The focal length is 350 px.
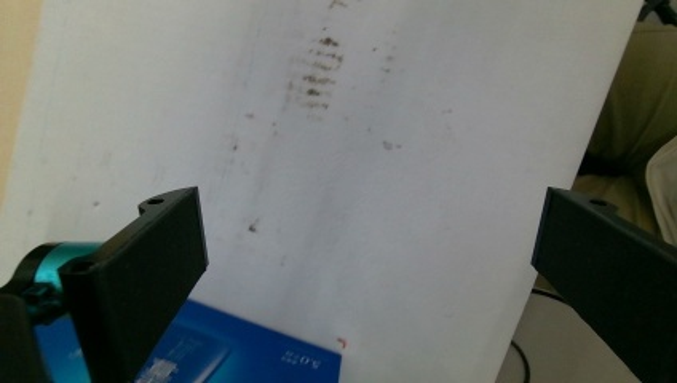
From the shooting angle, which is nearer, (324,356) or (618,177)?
(324,356)

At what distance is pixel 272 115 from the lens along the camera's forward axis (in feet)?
1.02

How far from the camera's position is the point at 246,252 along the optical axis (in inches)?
12.76

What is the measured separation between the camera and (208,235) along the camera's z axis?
32.5cm

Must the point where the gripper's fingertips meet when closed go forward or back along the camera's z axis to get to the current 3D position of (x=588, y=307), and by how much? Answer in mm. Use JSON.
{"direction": "back", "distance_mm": 32}

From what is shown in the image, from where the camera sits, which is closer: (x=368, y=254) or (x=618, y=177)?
(x=368, y=254)

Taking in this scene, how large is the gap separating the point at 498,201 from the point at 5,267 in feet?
1.58

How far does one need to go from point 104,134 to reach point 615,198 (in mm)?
592

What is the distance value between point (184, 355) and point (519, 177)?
0.32 metres

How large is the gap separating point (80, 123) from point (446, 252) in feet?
1.19

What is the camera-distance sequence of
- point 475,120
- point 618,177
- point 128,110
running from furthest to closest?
point 618,177 → point 128,110 → point 475,120

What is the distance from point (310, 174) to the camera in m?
0.31

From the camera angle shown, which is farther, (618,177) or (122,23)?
(618,177)

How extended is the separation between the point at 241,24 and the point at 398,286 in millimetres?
273

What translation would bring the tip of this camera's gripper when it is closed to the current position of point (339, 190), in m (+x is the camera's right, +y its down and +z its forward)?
(-0.009, -0.008, 0.199)

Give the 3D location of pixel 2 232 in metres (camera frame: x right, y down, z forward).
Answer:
(-0.335, 0.040, 0.343)

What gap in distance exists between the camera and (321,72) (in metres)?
0.30

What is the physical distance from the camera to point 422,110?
30.1cm

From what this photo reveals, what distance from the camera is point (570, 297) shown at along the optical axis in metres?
0.09

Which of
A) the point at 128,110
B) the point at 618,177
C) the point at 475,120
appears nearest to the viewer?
the point at 475,120

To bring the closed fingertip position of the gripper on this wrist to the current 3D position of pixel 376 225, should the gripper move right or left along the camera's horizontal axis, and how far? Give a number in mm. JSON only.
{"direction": "right", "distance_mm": 24}

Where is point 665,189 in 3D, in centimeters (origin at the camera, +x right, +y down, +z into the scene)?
(37.9, -0.3, 40.0)

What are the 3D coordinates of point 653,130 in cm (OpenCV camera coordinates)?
(37.5, -7.3, 40.9)

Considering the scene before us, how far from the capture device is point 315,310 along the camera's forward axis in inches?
12.79

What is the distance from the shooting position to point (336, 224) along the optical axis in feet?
1.03

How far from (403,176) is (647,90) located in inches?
13.03

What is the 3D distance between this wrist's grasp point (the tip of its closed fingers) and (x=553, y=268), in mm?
54
